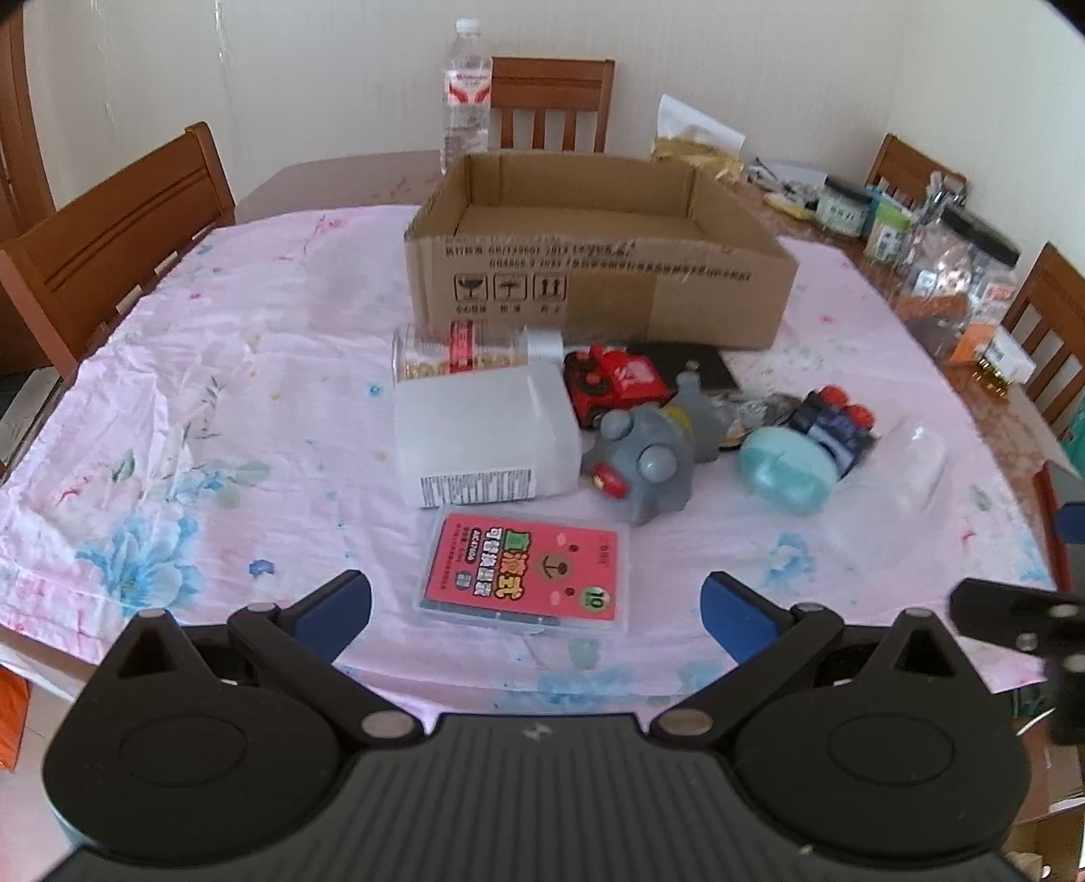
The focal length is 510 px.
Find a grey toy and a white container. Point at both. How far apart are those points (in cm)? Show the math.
Grey toy: at (645, 451), depth ≈ 22.3 cm
White container: at (476, 436), depth ≈ 21.9 cm
Difference across the image ≈ 7.5 cm
Depth difference = 22.3 - 21.9 = 0.4 cm
Straight-line distance = √(difference across the image² + depth difference²) = √(7.5² + 0.4²) = 7.5 cm
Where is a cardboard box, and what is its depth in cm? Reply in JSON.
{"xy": [589, 246], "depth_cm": 27.8}
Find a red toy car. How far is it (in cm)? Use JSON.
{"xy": [604, 380], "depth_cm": 26.8}
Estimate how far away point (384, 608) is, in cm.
20.1
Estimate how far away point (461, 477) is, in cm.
21.9
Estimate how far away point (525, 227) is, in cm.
44.2
